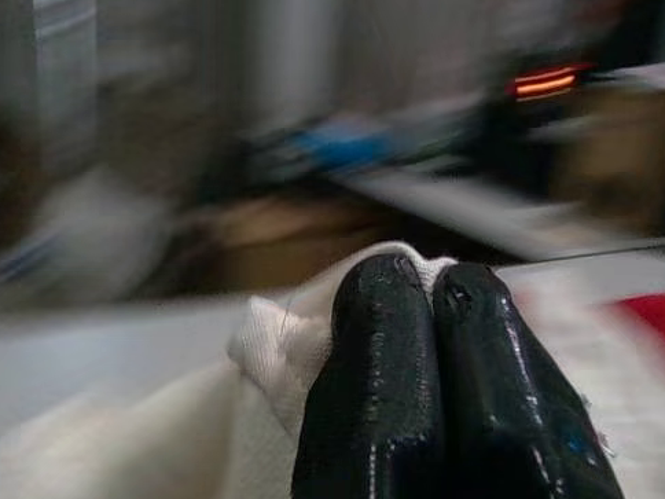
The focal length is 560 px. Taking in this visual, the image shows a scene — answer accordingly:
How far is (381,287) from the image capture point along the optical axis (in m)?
0.08

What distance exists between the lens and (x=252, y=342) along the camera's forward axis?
102 millimetres

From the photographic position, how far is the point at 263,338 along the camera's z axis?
10.1 cm

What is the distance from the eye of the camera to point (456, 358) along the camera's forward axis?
0.07m

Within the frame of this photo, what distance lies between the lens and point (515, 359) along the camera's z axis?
2.58 inches

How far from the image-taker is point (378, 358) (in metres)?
0.07

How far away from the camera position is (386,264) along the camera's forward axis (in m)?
0.09
